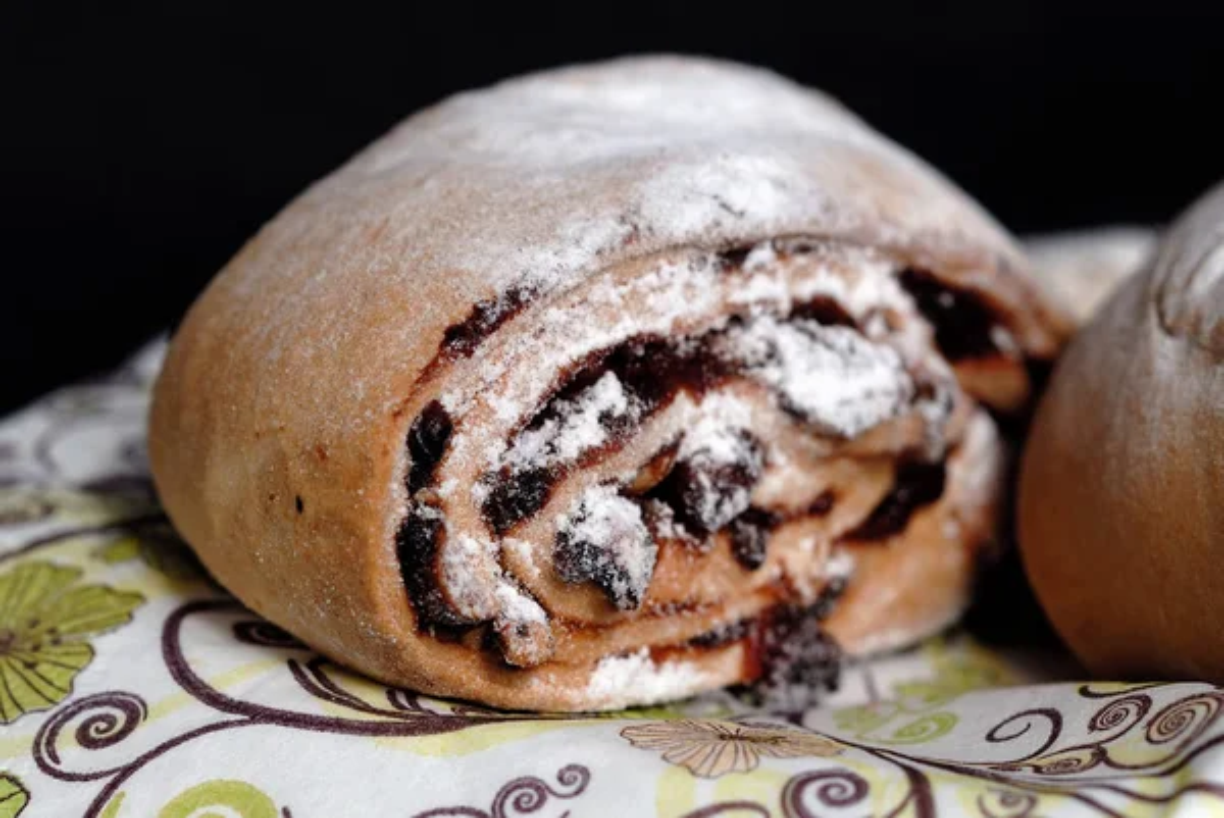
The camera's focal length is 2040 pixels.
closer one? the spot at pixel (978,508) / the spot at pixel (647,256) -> spot at pixel (647,256)
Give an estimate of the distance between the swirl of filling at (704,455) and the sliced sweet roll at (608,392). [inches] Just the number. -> 0.6
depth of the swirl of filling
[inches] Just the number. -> 9.6
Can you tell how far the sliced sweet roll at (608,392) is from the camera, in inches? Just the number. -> 9.3
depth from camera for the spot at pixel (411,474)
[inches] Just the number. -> 8.9
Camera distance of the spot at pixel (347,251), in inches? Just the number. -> 9.5
